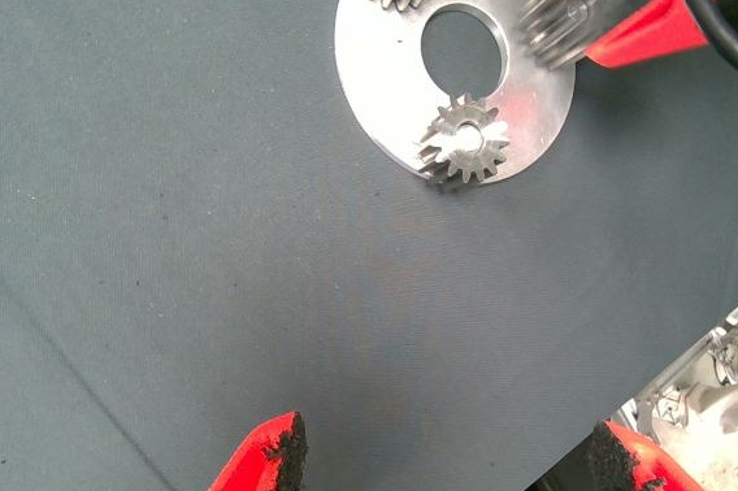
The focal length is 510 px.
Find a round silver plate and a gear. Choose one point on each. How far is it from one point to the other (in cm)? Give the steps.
Round silver plate: pixel (395, 99), depth ≈ 25.4 cm
Gear: pixel (464, 139), depth ≈ 24.7 cm
Offset across the image ≈ 4.1 cm
Depth offset = 25.4 - 24.7 = 0.7 cm
Straight-line distance = sqrt(offset across the image^2 + depth offset^2) = sqrt(4.1^2 + 0.7^2) = 4.2 cm
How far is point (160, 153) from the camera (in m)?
0.23
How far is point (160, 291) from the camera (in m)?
0.23
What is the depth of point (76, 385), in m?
0.22
